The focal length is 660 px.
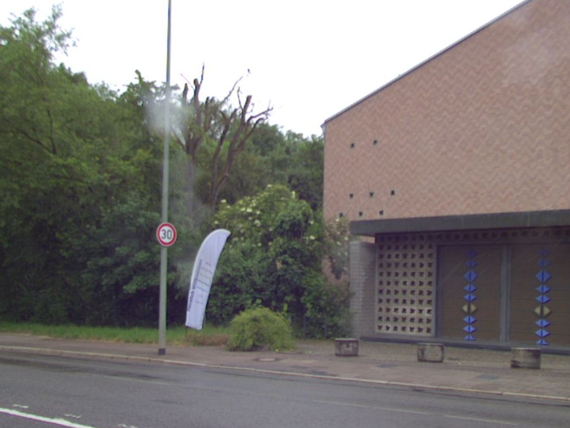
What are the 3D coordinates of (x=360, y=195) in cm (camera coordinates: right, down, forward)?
(313, -71, 2798)

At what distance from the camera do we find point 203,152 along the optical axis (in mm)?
45961

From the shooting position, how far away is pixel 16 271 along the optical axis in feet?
98.9

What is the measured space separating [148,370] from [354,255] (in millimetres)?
13045

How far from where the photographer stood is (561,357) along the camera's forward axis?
58.2 feet

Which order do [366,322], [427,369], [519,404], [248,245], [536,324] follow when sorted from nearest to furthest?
[519,404]
[427,369]
[536,324]
[366,322]
[248,245]

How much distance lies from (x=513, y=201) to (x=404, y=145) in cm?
495

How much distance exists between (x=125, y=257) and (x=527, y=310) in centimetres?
1451

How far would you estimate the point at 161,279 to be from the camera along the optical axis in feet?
80.8

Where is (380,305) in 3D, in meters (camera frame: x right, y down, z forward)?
(3.30, 3.10, 22.94)

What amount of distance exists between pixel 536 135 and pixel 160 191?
15058mm

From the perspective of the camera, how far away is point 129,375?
13.1 metres

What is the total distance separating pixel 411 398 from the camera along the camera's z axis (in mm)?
10136

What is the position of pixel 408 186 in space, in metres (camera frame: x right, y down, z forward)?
(4.89, -0.99, 26.75)

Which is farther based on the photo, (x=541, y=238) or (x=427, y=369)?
(x=541, y=238)

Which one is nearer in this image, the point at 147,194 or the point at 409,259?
the point at 409,259

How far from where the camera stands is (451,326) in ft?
70.4

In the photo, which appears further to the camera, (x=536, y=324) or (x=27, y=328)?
(x=27, y=328)

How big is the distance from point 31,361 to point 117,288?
31.2ft

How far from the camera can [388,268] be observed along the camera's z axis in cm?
2297

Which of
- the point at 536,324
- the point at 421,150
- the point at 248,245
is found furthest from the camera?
the point at 421,150

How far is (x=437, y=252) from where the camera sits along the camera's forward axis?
21860mm

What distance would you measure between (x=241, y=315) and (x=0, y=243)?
14.2 m
